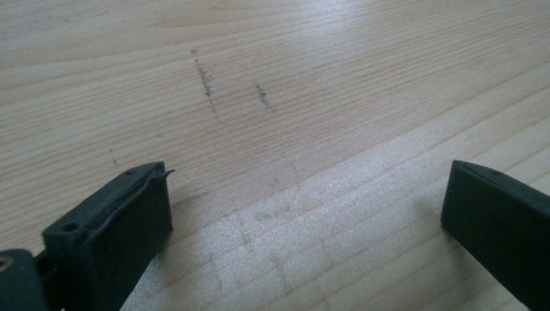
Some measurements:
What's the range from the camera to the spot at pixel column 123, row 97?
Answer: 12.2 centimetres.
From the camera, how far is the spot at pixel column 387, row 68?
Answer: 12.8 centimetres.
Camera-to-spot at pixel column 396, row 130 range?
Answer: 11.4 centimetres.
